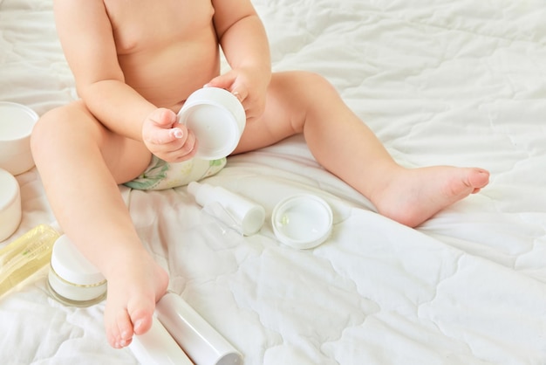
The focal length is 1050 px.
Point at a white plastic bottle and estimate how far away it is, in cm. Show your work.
Pixel: (230, 205)
Edge pixels: (189, 183), (262, 223)
Apparent span = √((262 − 189)² + (223 − 183)²) = 83 px
True span ≈ 8.3 cm
Depth = focal length × true span ÷ apparent span = 1050 × 8.3 ÷ 83 = 105.0 cm
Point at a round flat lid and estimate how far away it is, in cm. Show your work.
Pixel: (302, 221)
Edge pixels: (272, 222), (332, 220)
Apparent span = √((332 − 272)² + (222 − 220)²) = 60 px
True span ≈ 6.0 cm
Depth = focal length × true span ÷ apparent span = 1050 × 6.0 ÷ 60 = 105.0 cm
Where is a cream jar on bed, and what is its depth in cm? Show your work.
Pixel: (74, 276)
Edge pixels: (54, 244), (92, 304)
Apparent span = √((92 − 54)² + (304 − 244)²) = 71 px
True span ≈ 6.5 cm
Depth = focal length × true span ÷ apparent span = 1050 × 6.5 ÷ 71 = 96.1 cm
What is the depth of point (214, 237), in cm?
102.4
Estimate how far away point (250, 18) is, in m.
1.149
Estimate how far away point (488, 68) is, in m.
1.254
